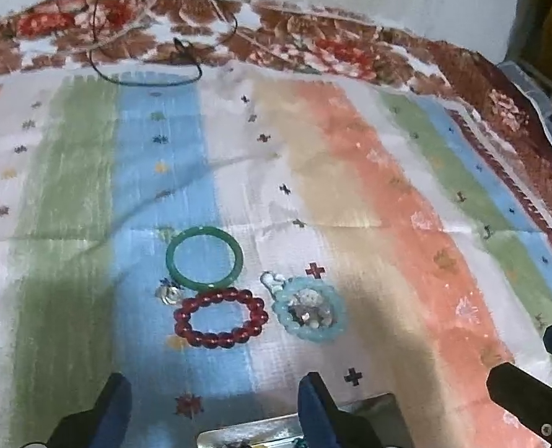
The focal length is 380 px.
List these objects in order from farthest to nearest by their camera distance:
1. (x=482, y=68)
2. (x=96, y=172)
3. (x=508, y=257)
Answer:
(x=482, y=68) → (x=508, y=257) → (x=96, y=172)

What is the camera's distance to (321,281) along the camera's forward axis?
0.376 meters

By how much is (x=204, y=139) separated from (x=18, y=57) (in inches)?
18.80

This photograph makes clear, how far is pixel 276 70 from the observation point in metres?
0.741

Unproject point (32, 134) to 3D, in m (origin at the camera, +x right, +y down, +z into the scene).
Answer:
(-0.328, -0.140, 0.443)

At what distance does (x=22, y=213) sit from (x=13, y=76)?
1.315ft

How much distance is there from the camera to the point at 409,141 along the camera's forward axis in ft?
2.199

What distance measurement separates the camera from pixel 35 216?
0.348 m

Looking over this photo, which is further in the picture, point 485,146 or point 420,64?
point 420,64

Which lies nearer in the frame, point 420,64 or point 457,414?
point 457,414

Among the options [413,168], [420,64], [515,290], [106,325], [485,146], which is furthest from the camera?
[420,64]

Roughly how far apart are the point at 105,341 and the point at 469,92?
1.086 meters

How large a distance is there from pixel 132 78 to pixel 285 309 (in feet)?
1.619

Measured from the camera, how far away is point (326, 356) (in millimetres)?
319

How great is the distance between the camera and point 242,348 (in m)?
0.307

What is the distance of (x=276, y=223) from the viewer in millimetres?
418

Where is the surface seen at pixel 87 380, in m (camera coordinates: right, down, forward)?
(-0.144, 0.118, 0.248)

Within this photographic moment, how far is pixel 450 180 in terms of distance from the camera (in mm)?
619

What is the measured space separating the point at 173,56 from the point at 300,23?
0.352 metres

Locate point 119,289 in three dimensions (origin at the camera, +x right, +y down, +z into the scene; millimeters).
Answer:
(-139, 57, 317)

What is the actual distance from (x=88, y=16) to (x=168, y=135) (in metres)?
0.526

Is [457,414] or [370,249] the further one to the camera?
[370,249]

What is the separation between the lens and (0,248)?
0.308 m
